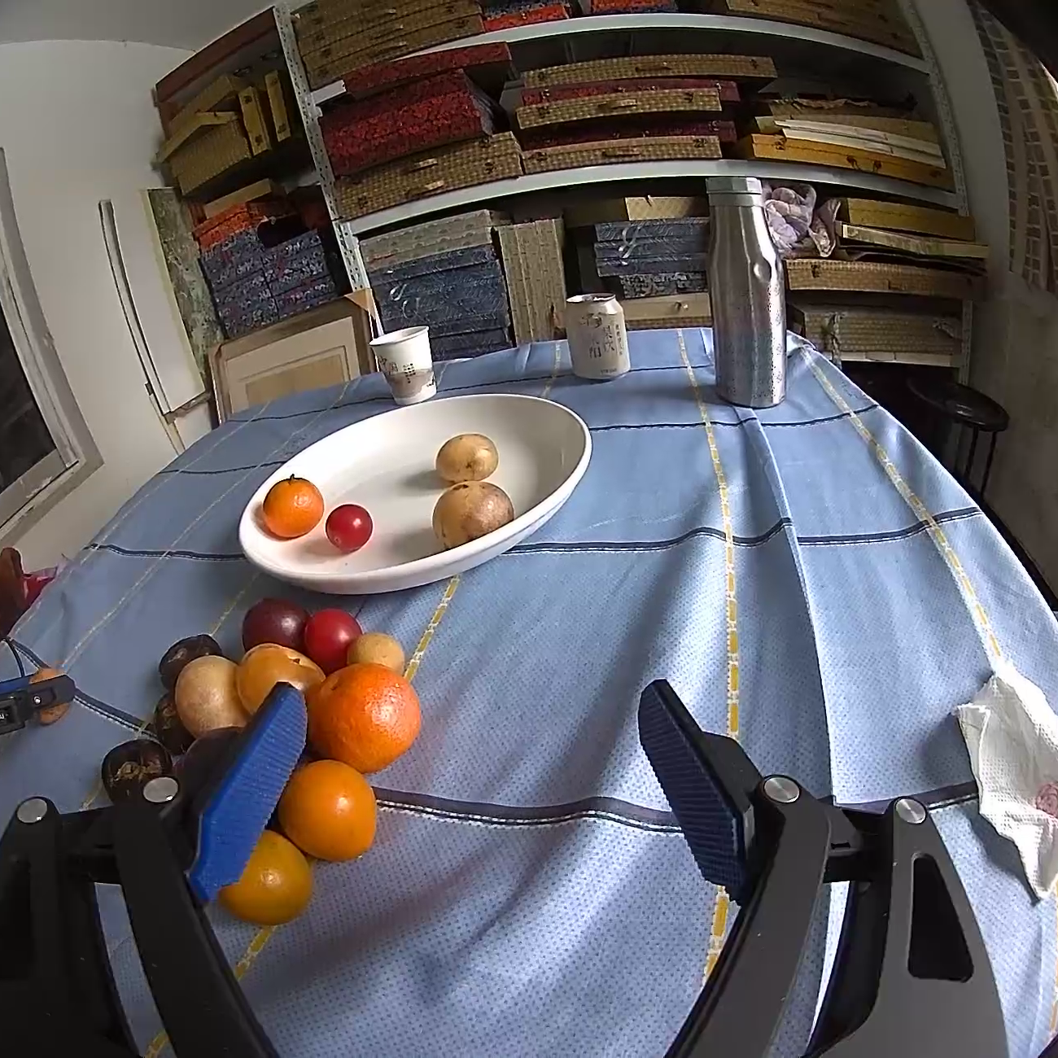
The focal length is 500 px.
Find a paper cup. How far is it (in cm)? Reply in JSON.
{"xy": [400, 354], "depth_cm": 54.5}
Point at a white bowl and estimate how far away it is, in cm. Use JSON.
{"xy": [378, 465], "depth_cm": 43.1}
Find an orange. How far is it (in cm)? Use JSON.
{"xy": [329, 802], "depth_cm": 15.4}
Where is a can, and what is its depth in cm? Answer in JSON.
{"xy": [595, 317], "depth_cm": 46.5}
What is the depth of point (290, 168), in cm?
133.4
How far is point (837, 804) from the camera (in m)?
0.127
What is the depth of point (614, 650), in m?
0.221
